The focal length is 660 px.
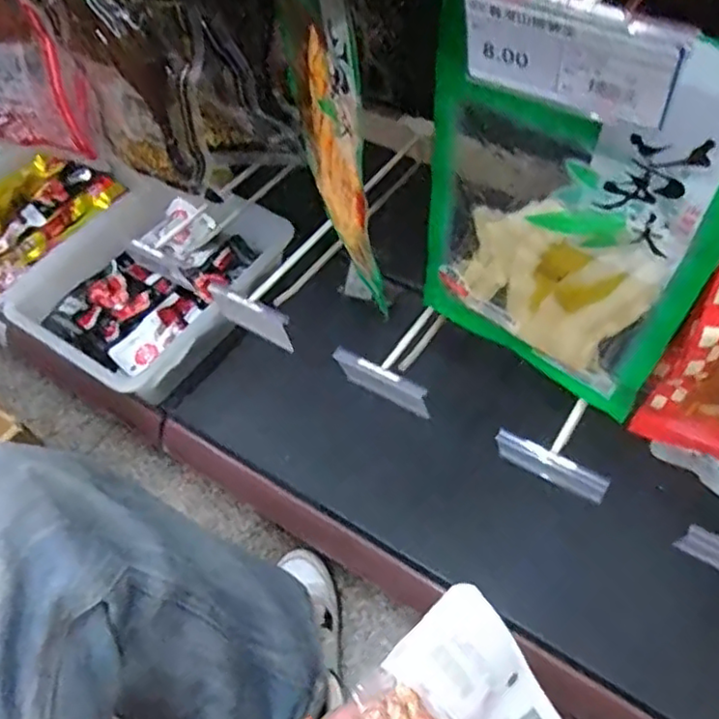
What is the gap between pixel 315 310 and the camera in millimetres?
930

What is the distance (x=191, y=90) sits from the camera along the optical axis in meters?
0.482

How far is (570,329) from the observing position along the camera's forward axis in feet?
1.366

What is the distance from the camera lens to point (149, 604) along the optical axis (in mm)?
444

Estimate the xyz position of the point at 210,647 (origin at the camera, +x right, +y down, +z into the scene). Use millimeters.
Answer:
(-113, 218, 498)

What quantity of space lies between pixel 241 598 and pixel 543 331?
0.342 meters

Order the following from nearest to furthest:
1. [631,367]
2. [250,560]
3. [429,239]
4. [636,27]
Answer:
[636,27], [631,367], [429,239], [250,560]

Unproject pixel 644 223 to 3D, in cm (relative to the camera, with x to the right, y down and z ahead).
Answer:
(14.6, -7.0, 33.2)

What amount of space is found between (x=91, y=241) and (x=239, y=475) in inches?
15.94

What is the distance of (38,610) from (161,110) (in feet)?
1.188

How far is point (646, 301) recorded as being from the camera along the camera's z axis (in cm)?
36.5

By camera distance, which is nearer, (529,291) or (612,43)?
(612,43)

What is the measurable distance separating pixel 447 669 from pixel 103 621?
0.228 m

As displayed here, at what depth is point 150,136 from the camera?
1.770 feet

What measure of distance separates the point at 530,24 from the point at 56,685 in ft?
1.340

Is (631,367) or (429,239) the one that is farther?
(429,239)

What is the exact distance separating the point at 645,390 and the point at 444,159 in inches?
7.63

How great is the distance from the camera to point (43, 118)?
1.977ft

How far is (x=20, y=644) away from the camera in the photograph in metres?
0.359

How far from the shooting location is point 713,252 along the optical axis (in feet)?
1.035

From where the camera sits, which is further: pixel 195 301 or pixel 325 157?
pixel 195 301

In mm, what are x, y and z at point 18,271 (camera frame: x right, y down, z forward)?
(-509, -132, 1008)

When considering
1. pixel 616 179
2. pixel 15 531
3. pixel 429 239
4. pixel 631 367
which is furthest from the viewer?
pixel 429 239
